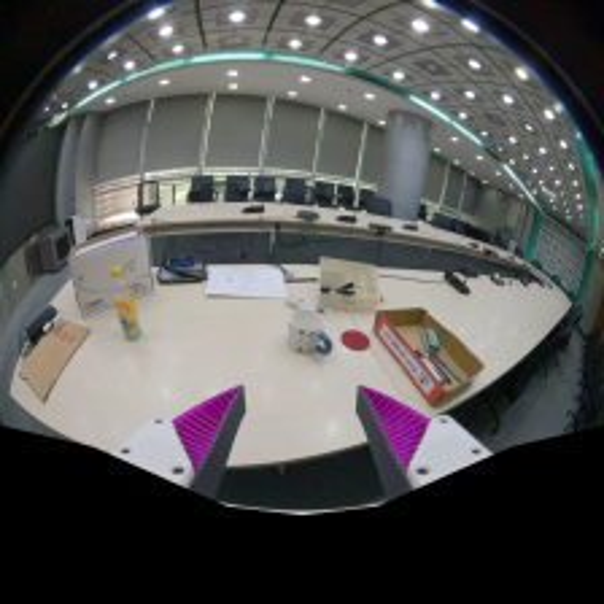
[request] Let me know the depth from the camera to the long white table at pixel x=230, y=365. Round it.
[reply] 0.5 metres
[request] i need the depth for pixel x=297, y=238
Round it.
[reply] 2.3 metres
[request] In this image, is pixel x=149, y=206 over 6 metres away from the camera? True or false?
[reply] False
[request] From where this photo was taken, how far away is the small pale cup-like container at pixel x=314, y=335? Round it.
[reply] 0.6 metres
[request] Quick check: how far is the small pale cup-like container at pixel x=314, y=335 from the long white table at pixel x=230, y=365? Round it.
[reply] 0.2 metres
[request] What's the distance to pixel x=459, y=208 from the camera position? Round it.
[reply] 7.8 metres
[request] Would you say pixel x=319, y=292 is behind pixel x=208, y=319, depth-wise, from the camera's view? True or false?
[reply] True
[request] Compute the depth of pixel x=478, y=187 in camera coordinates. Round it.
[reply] 7.4 metres
